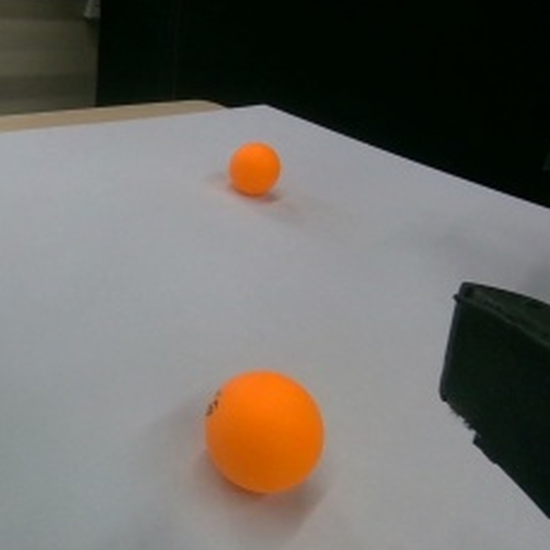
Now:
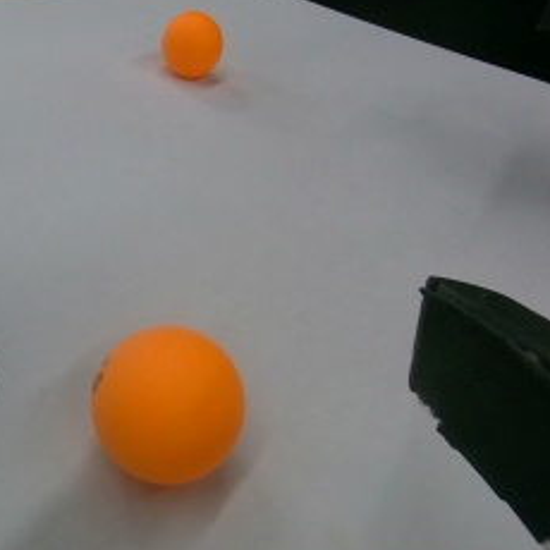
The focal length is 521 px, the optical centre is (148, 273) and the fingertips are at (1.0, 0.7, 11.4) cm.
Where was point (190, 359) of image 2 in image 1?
[285, 393]
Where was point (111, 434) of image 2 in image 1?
[221, 448]
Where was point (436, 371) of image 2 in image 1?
[471, 380]
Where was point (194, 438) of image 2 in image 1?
[289, 451]
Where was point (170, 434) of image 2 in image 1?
[272, 445]
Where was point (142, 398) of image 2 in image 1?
[250, 417]
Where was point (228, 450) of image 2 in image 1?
[311, 470]
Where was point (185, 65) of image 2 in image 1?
[248, 184]
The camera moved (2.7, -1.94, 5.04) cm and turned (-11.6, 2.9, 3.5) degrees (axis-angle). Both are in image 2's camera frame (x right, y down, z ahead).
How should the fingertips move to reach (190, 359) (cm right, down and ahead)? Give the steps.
Match in image 1: (285, 393)
Lens distortion: small
With the camera's turn undone = (285, 393) rotated by (11.6, -2.9, -3.5) degrees = (258, 277)
Disparity in y = 277 - 359 = -82 px
Pixels from centre = 277 - 273 = 4 px
Depth = (focal length * move down - pixels from centre * move ahead) / disparity = (521 * (-1.94) - 4 * 5.04) / (-82) = (-1010.74 - 20.16) / (-82) = -1030.9 / (-82) = 12.6 cm
Right of the camera = (x - centre x) * depth / focal length = (190 - 148) * 12.6 / 521 = 1.0 cm
Down from the camera = (y - centre y) * depth / focal length = (359 - 273) * 12.6 / 521 = 2.1 cm
From the fingertips = (right, down, depth) - fingertips = (1.0, 2.1, 12.6) - (1.0, 0.7, 11.4) = (0.0, 1.4, 1.2) cm
Is that point where the fingertips would close? maybe
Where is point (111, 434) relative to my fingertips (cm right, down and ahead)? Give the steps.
Match in image 1: (221, 448)
Lens distortion: small
With the camera's turn undone = (221, 448) rotated by (11.6, -2.9, -3.5) degrees = (198, 332)
Disparity in y = 332 - 434 = -102 px
Pixels from centre = 332 - 273 = 59 px
Depth = (focal length * move down - pixels from centre * move ahead) / disparity = (521 * (-1.94) - 59 * 5.04) / (-102) = (-1010.74 - 297.36) / (-102) = -1308.1 / (-102) = 12.8 cm
Right of the camera = (x - centre x) * depth / focal length = (111 - 148) * 12.8 / 521 = -0.9 cm
Down from the camera = (y - centre y) * depth / focal length = (434 - 273) * 12.8 / 521 = 4.0 cm
From the fingertips = (right, down, depth) - fingertips = (-0.9, 4.0, 12.8) - (1.0, 0.7, 11.4) = (-1.9, 3.3, 1.4) cm
Is that point where the fingertips would close? no
